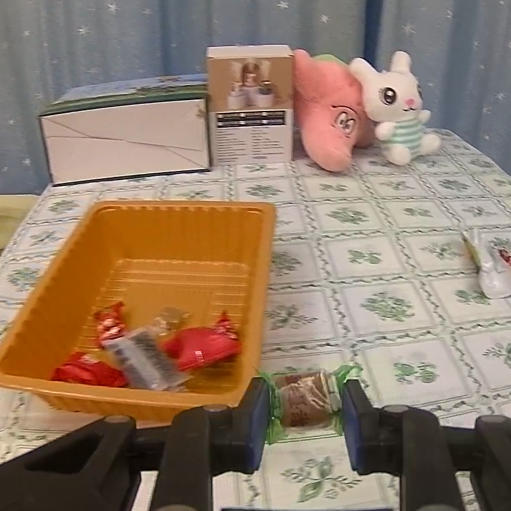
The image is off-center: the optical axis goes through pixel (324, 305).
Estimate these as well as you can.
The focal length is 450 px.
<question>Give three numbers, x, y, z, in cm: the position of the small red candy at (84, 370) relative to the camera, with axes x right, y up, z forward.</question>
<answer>-18.3, -7.4, 33.0</answer>
